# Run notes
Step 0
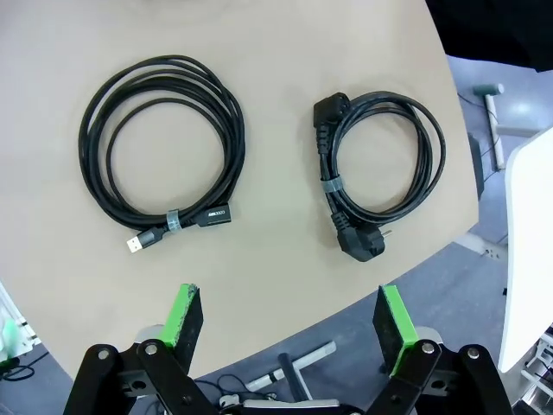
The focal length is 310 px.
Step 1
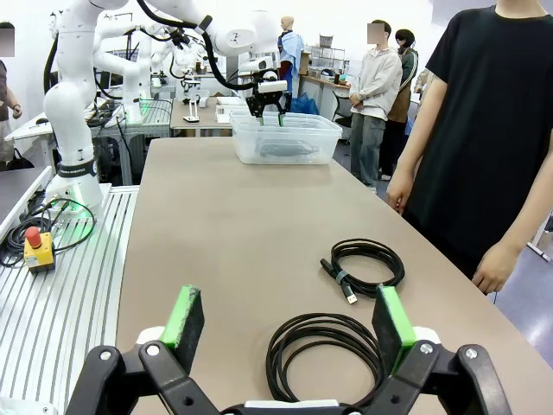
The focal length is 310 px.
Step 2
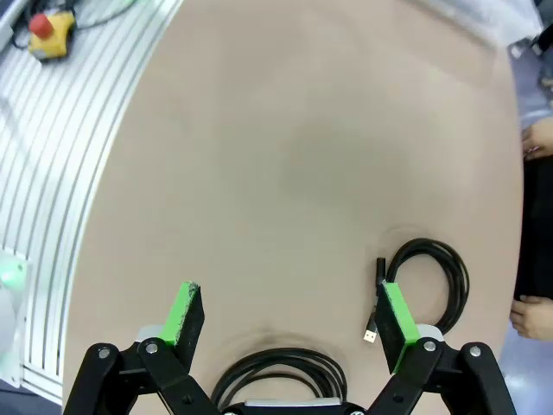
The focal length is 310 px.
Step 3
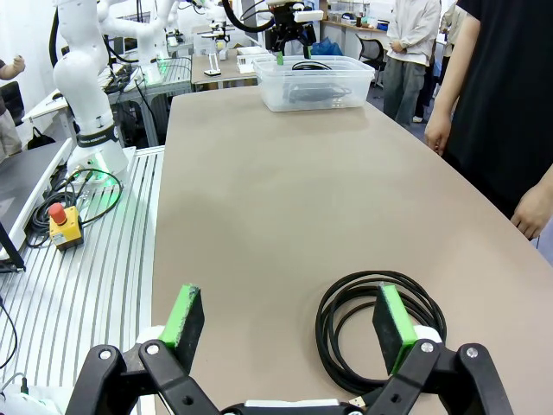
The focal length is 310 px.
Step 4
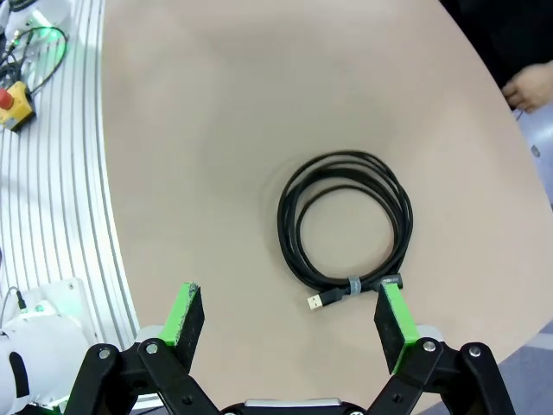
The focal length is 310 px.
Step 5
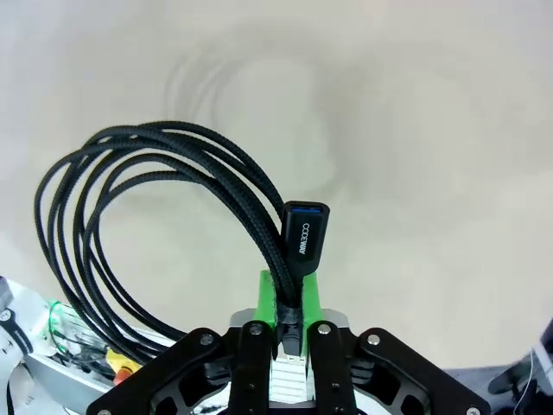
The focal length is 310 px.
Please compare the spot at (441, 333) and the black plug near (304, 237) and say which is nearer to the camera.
The black plug near (304, 237).
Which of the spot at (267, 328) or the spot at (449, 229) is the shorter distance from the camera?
The spot at (267, 328).
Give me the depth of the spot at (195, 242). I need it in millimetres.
292 mm.
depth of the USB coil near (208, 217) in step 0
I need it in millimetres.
275 mm.
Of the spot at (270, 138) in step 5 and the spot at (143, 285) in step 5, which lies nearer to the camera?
The spot at (270, 138) in step 5.
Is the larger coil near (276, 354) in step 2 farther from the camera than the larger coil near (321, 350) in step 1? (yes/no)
No.
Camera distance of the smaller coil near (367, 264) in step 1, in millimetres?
541 mm.
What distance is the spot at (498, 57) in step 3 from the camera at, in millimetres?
530 mm.
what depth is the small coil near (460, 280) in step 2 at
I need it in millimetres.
348 mm.
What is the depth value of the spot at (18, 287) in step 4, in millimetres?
435 mm.
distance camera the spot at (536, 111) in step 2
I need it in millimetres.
1720 mm.
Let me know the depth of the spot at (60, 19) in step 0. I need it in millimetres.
207 mm.
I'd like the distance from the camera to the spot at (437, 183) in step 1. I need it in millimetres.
747 mm.
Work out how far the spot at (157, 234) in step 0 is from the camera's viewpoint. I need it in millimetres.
268 mm.
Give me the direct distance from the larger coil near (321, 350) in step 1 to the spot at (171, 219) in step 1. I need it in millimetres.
392 mm.
